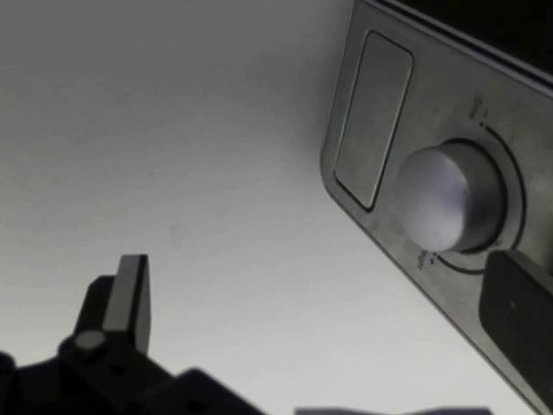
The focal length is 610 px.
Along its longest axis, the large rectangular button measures 5.8 centimetres.
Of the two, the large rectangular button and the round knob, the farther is the large rectangular button.
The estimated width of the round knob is 3.1 centimetres.
